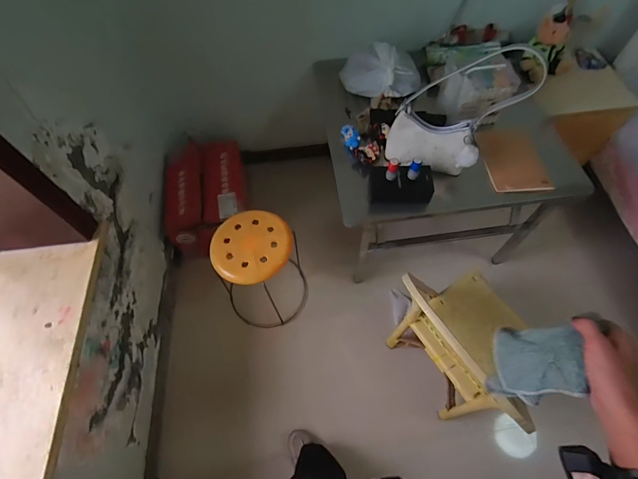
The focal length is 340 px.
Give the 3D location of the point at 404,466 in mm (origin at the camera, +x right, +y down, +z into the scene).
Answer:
(313, 835, 1268)

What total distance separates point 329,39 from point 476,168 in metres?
0.87

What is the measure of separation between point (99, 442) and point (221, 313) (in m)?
0.66

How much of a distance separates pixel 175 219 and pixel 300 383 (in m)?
0.84

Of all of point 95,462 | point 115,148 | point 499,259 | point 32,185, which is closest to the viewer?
point 32,185

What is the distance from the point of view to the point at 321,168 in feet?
5.66

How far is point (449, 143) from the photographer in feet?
3.32

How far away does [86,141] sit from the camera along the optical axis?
101.6 cm

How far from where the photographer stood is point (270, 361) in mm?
1436

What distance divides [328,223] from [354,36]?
85.3 cm

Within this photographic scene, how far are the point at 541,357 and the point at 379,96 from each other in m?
1.01

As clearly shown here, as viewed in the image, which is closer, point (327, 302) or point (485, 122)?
point (485, 122)

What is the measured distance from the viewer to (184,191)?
1472 millimetres

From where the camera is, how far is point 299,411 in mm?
1395

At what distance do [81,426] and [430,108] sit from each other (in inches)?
57.04

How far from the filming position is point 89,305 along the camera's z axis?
90.7cm

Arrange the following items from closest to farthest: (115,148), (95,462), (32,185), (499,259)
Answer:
(32,185), (95,462), (115,148), (499,259)

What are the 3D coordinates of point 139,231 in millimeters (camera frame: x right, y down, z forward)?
(-672, -30, 1290)

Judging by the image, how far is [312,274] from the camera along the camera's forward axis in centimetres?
148.7

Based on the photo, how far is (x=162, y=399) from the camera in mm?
1241

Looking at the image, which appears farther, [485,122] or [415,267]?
[415,267]

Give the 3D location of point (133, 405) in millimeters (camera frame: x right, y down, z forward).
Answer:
(-585, 524, 1086)

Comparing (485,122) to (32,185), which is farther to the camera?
(485,122)
